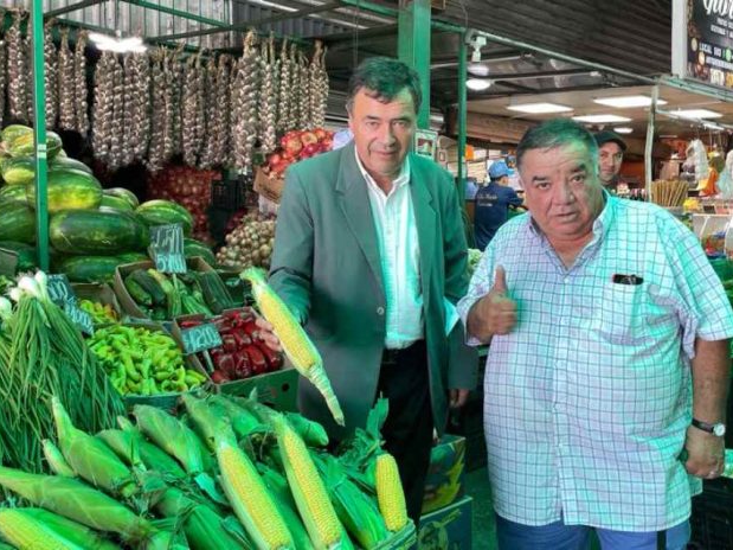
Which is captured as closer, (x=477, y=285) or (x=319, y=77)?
(x=477, y=285)

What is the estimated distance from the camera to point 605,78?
28.3 ft

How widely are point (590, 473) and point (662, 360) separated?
0.42 meters

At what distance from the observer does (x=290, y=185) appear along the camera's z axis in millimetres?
2653

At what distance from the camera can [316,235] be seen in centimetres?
261

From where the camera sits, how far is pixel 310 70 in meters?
6.80

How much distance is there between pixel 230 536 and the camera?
65.2 inches

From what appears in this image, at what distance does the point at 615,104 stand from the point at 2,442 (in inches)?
440

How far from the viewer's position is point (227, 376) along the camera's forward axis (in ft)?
12.1

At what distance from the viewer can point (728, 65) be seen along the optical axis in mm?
9487

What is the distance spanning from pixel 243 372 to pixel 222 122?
350 centimetres

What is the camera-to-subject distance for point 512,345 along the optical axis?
8.31 ft

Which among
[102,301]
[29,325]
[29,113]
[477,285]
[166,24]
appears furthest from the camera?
[166,24]

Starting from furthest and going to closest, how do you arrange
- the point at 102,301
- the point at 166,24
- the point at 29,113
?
the point at 166,24 > the point at 29,113 > the point at 102,301

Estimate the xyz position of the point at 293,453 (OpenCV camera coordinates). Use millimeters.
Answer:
(-167, 407, 1796)

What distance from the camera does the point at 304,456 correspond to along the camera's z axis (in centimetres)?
180

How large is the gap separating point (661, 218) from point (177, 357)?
215 centimetres

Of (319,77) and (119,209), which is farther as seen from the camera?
(319,77)

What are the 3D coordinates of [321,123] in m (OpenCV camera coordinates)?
(-0.39, -1.32, 6.89)

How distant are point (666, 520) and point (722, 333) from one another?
610 millimetres

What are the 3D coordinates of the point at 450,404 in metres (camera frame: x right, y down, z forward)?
(0.31, 0.48, 2.88)

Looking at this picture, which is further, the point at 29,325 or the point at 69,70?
the point at 69,70

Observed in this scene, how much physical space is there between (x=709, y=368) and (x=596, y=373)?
1.18 feet
